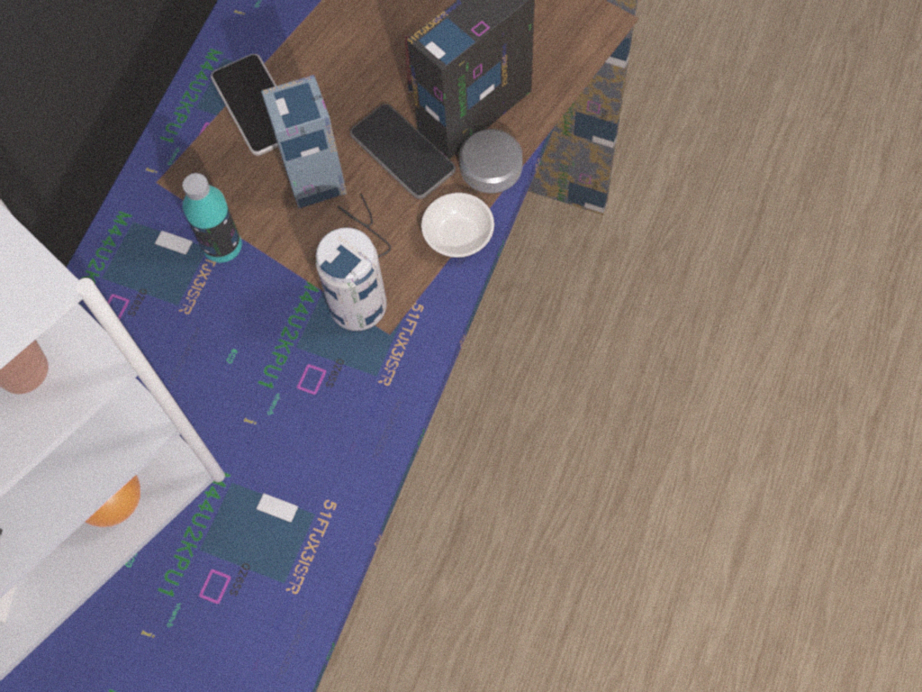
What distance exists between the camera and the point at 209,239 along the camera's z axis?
1.614 meters

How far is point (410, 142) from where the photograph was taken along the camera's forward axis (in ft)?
5.673

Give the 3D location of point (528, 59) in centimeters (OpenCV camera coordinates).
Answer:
(9.0, -38.5, 168.7)

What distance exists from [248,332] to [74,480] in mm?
347

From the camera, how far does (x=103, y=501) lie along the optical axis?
4.462ft

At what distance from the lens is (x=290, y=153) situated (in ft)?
5.183

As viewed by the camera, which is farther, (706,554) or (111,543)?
(706,554)

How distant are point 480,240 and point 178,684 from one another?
67.4 cm

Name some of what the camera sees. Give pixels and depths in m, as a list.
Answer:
- phone [402,151]: 1.724 m
- bowl [457,224]: 1.681 m

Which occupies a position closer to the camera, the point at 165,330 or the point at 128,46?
the point at 165,330

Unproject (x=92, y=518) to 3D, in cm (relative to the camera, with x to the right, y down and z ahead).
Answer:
(-43.3, 20.3, 147.1)

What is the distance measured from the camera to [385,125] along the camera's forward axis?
1.741m

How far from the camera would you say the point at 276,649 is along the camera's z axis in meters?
1.472

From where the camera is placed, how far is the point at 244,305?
165.0 centimetres

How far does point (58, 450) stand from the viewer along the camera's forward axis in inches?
54.26

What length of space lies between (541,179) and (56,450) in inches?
60.47

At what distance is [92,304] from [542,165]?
5.514ft

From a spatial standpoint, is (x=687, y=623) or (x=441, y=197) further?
(x=687, y=623)
